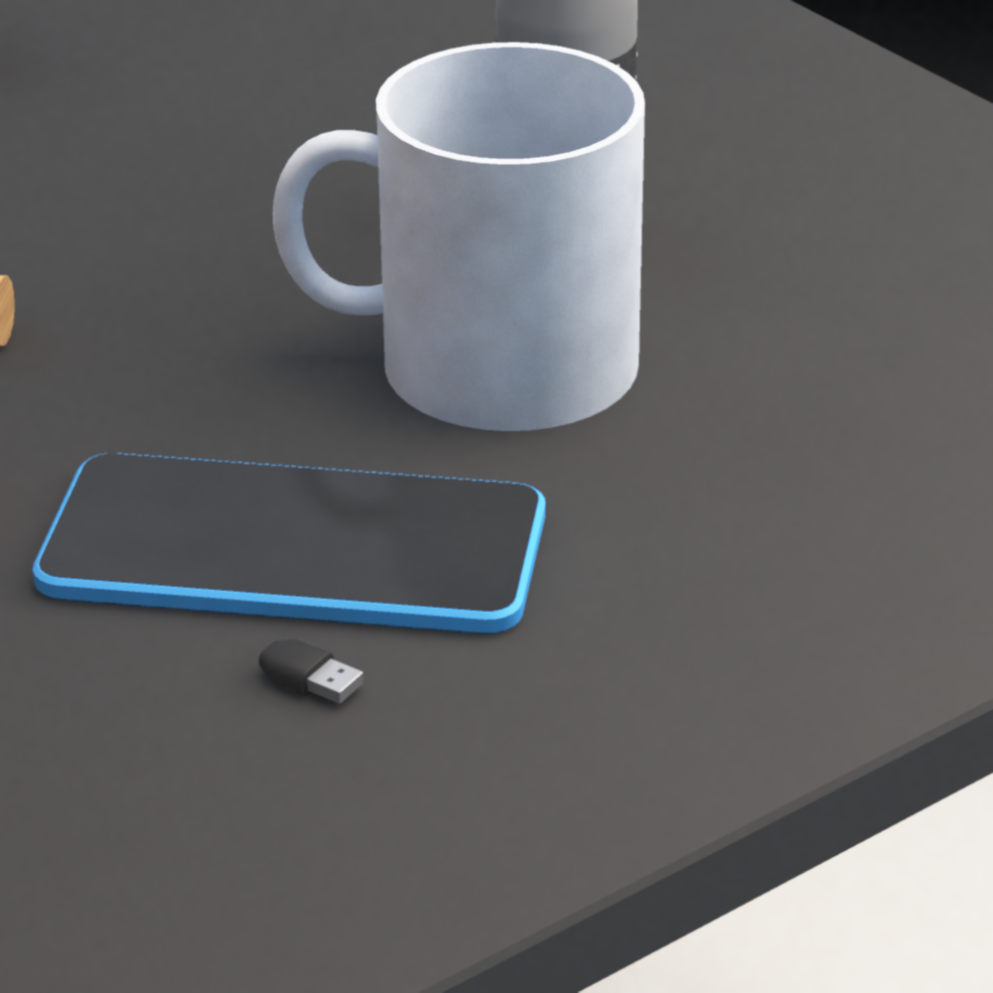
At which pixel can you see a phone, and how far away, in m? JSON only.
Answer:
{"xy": [294, 542], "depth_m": 0.946}

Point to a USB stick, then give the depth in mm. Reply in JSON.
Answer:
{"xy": [308, 669], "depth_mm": 890}

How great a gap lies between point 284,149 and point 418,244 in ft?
0.698

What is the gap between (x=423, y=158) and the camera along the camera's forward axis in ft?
3.174

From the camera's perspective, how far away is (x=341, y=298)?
1.035 m

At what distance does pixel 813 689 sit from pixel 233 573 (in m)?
0.183

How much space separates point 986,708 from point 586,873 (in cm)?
14.1

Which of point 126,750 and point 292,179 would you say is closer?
point 126,750

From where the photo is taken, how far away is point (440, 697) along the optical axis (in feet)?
2.931

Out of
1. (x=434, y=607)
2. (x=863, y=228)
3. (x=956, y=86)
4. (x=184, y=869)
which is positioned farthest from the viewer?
(x=956, y=86)

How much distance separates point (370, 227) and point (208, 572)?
238mm

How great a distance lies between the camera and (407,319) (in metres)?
1.009

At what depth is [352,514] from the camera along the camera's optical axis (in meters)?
0.959

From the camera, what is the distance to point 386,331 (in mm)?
1030

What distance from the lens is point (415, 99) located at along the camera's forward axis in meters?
1.022

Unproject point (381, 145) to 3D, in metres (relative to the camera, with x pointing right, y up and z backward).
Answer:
(-0.038, 0.116, -0.988)

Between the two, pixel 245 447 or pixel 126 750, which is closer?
pixel 126 750

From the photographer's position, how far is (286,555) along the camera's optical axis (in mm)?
940

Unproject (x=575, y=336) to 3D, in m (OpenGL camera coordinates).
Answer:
(0.026, 0.053, -0.999)
